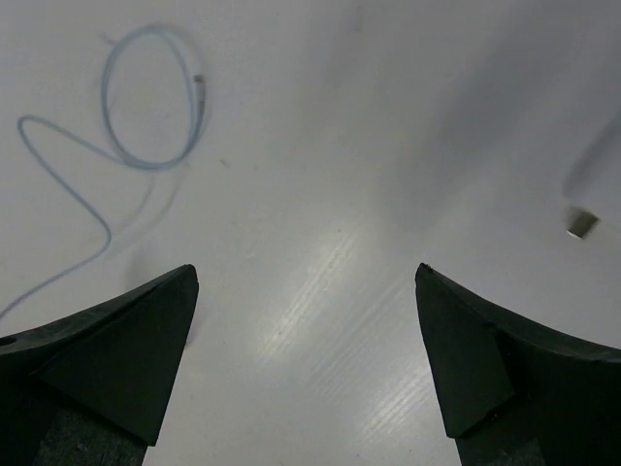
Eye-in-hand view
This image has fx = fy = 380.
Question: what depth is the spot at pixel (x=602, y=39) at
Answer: 226 millimetres

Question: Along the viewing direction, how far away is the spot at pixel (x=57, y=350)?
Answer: 75 millimetres

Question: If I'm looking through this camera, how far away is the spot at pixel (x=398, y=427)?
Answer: 299 millimetres

